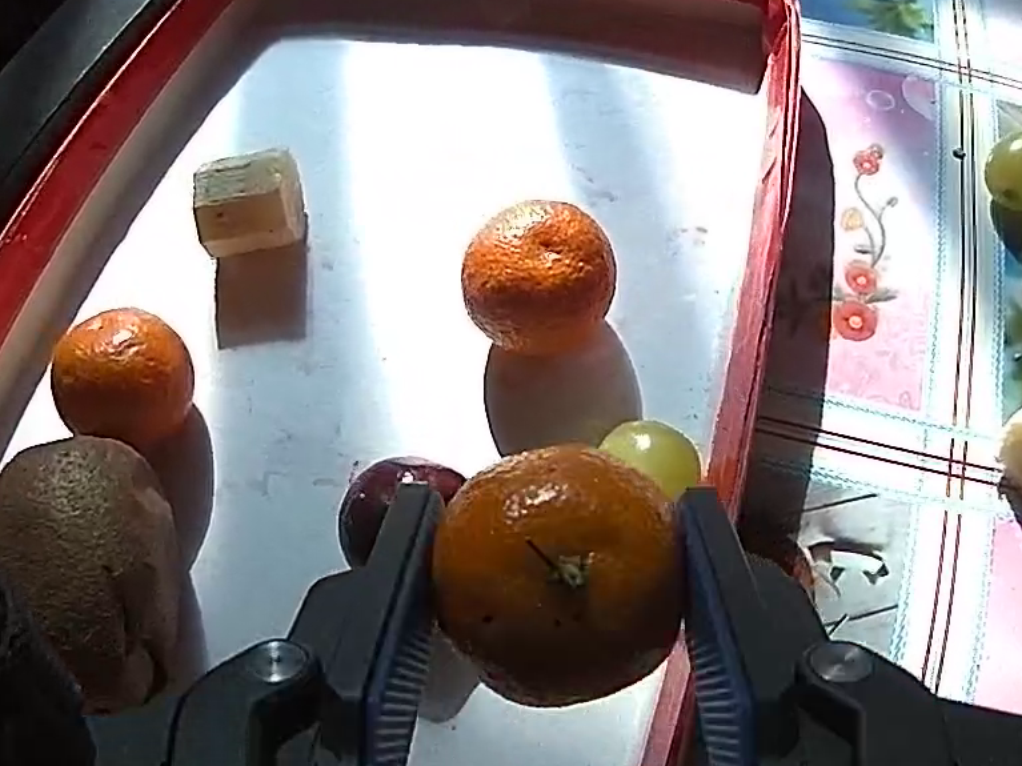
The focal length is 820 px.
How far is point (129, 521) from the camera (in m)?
0.147
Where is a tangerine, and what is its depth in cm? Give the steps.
Pixel: (541, 268)
Endpoints: (461, 277), (616, 277)
Size in the image = 616 - 461 = 155 px
Actual size ≈ 3.4 cm
Distance = focal length × actual size / size in the image = 820 × 3.4 / 155 = 18.0 cm
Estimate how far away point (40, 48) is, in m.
0.288
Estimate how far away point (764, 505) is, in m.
0.179
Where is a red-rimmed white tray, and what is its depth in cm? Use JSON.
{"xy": [437, 69], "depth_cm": 26.1}
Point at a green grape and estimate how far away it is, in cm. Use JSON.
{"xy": [652, 442], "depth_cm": 16.6}
